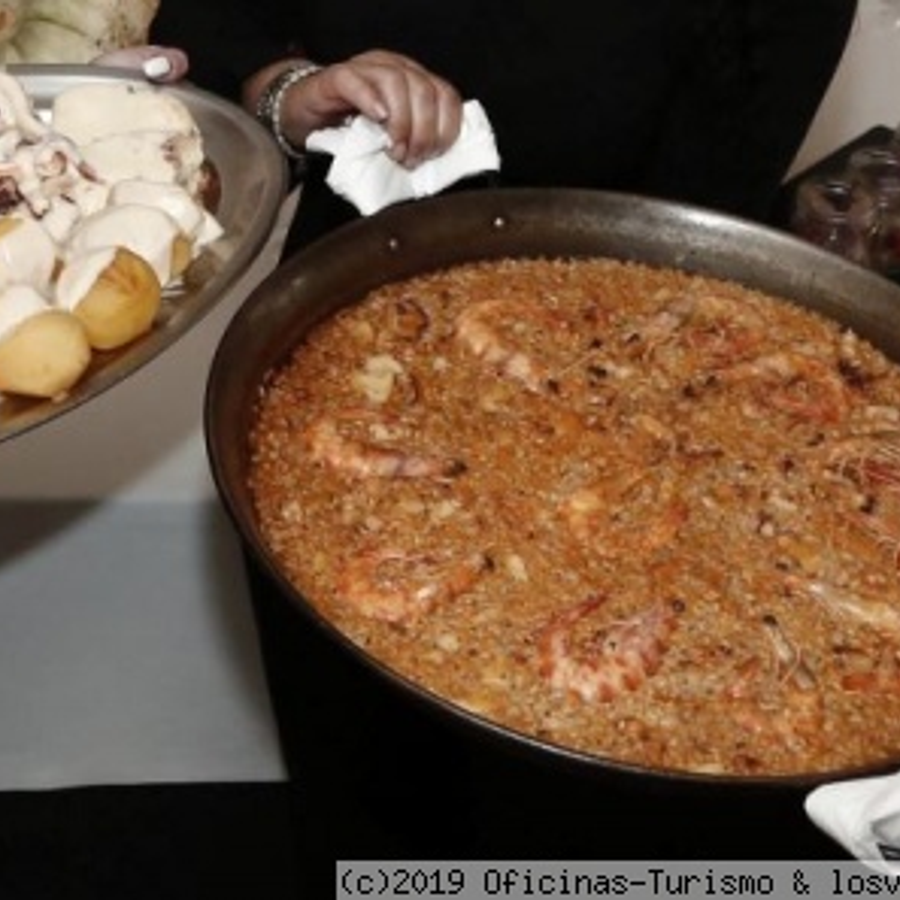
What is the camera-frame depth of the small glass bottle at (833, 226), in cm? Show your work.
Edge pixels: (837, 176), (837, 255)
Physical span across the line of sight ≈ 9.6 cm
Apparent span = 255 - 176 = 79 px
Focal length ≈ 1730 px
Depth = focal length · physical span / apparent span = 1730 · 9.6 / 79 = 210.2 cm
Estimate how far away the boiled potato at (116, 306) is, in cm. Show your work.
Edge pixels: (77, 259), (139, 339)
Physical span across the line of sight ≈ 7.3 cm
Apparent span = √((139 - 77)² + (339 - 259)²) = 101 px
Depth = focal length · physical span / apparent span = 1730 · 7.3 / 101 = 125.0 cm
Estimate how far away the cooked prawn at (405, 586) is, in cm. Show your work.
Edge pixels: (339, 573), (479, 579)
Physical span across the line of sight ≈ 9.9 cm
Apparent span = √((479 - 339)² + (579 - 573)²) = 140 px
Depth = focal length · physical span / apparent span = 1730 · 9.9 / 140 = 122.3 cm
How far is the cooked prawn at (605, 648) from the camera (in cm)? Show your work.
Edge pixels: (537, 648), (669, 648)
Physical span across the line of sight ≈ 8.9 cm
Apparent span = 669 - 537 = 132 px
Depth = focal length · physical span / apparent span = 1730 · 8.9 / 132 = 116.6 cm
